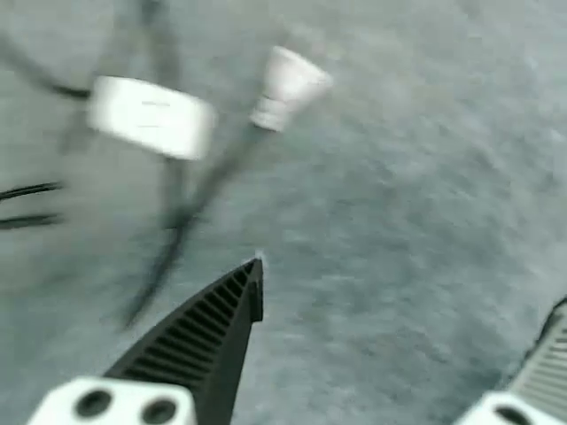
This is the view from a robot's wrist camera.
Question: What is the distance between the camera and the spot at pixel (280, 398)? A rough figure will do.
Answer: approx. 19 cm

Question: How far is the spot at pixel (365, 66) from where the picture was taken? A rough figure will do.
Answer: approx. 20 cm

Question: What's the camera depth reading for the spot at pixel (291, 240)? A rough figure will do.
Answer: approx. 20 cm

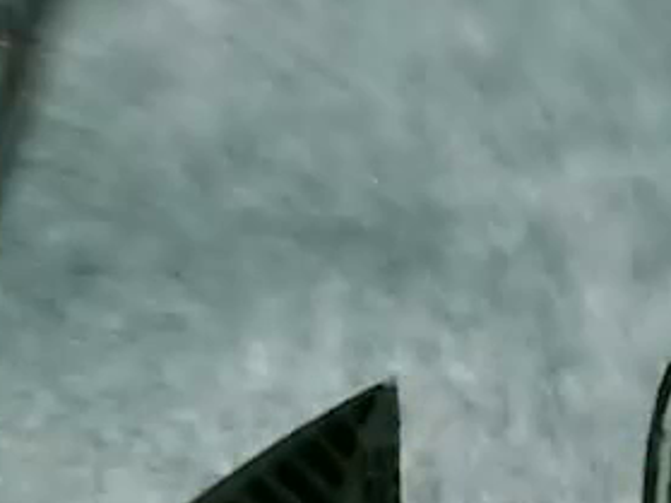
Question: What is the distance between the camera and the spot at pixel (6, 126)? A rough figure will do.
Answer: approx. 16 cm

Question: How far is the spot at pixel (196, 155) from where the picture was taken? A rough figure will do.
Answer: approx. 16 cm

Question: What's the camera depth reading for the spot at pixel (20, 391)? A rough figure will do.
Answer: approx. 18 cm

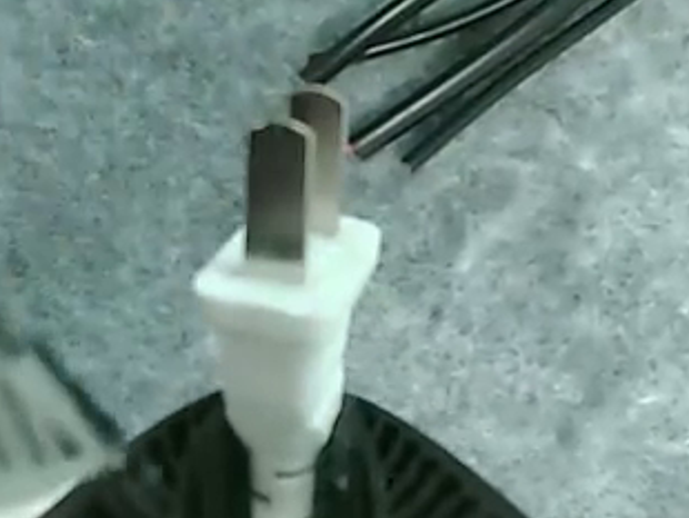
Question: What is the distance between the camera and the spot at pixel (316, 74)? A rough figure will do.
Answer: approx. 18 cm

Question: How far is the spot at pixel (305, 443) from where the picture was taken? A rough figure will do.
Answer: approx. 11 cm

Question: What's the camera depth reading for the spot at pixel (670, 218)? A rough figure will do.
Answer: approx. 18 cm

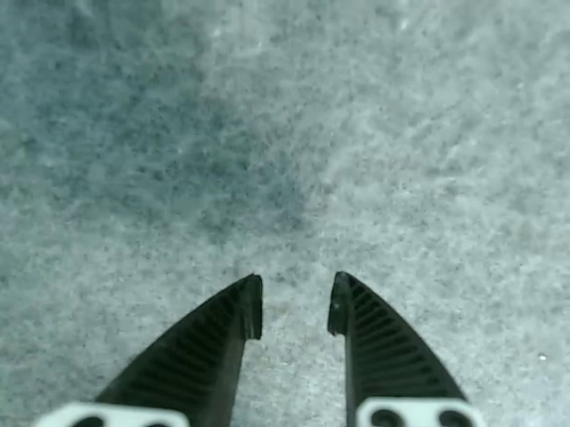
Question: What is the distance between the camera and the spot at pixel (17, 361)? A rough figure will do.
Answer: approx. 15 cm

Question: How far is the spot at pixel (354, 72) from where the picture was taken? A rough figure will do.
Answer: approx. 13 cm

Question: What's the camera depth reading for the spot at pixel (236, 20)? A rough figure will do.
Answer: approx. 12 cm

